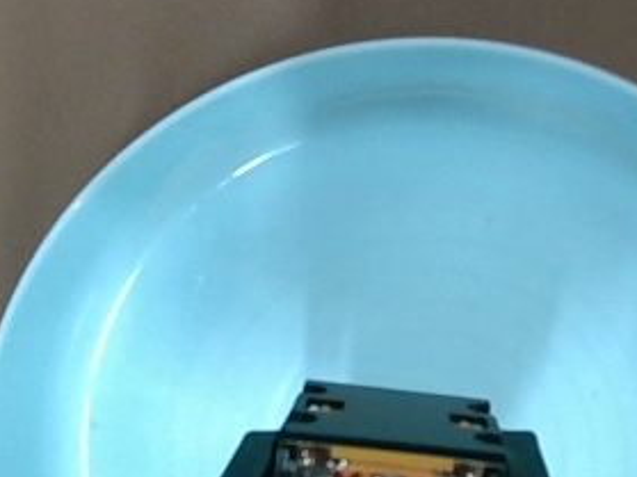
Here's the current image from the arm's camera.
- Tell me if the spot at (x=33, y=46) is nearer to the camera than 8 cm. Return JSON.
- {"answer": false}
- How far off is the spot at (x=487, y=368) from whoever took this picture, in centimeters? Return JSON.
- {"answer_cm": 18.8}
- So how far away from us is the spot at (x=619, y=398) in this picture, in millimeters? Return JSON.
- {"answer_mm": 186}
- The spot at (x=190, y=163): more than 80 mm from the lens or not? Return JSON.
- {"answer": true}
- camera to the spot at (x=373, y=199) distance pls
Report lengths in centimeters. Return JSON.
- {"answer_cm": 18.5}
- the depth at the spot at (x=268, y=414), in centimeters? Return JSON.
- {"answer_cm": 19.5}
